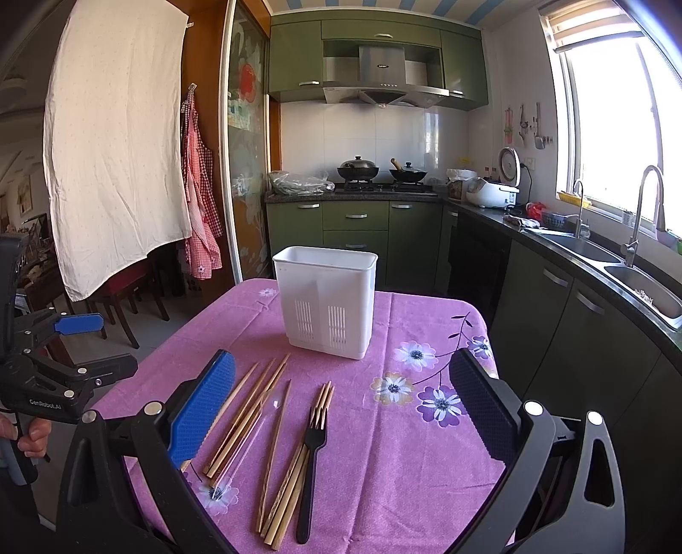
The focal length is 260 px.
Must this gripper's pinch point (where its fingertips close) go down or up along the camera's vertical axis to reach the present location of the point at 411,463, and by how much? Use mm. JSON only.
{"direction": "down", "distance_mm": 166}

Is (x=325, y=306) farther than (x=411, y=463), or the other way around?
(x=325, y=306)

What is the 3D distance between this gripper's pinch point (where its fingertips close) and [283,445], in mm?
215

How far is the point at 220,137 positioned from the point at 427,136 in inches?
69.90

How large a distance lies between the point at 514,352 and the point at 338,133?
207.7 centimetres

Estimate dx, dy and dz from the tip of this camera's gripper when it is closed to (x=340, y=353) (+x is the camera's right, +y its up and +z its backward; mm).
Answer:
(1, -76, -273)

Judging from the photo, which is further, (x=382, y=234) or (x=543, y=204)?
(x=382, y=234)

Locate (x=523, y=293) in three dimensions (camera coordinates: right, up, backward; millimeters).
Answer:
(731, -49, -856)

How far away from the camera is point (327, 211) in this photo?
5.876 feet

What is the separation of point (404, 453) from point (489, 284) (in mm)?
1092

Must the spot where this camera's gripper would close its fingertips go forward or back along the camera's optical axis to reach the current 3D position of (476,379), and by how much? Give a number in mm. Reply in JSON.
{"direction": "back", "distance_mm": 45}

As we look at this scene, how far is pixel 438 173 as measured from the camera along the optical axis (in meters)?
2.13

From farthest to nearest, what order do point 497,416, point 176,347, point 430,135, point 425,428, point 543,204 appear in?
1. point 430,135
2. point 543,204
3. point 176,347
4. point 425,428
5. point 497,416

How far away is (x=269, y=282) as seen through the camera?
0.67m

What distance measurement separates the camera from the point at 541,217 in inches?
41.41

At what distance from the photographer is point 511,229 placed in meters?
0.92

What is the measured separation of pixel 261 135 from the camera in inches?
64.47

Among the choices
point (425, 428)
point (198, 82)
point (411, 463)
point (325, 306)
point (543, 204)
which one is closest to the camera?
point (411, 463)

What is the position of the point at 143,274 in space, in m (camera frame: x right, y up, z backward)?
(-1.435, 0.048, -1.543)

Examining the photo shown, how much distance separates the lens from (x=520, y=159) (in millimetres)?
1373

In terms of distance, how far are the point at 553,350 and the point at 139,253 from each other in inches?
65.34

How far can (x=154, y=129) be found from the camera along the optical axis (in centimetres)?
89.1

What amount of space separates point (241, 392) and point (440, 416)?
0.27 meters

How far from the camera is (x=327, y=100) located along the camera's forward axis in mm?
1808

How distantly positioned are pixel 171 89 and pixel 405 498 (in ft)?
5.64

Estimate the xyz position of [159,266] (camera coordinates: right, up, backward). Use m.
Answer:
(-1.714, 0.144, -2.092)
